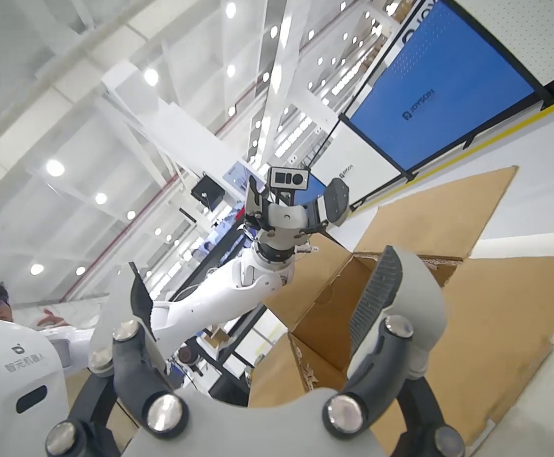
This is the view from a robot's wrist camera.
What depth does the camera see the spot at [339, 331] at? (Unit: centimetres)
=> 53.9 cm
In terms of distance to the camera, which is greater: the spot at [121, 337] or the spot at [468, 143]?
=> the spot at [468, 143]
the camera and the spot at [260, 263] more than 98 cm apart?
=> no
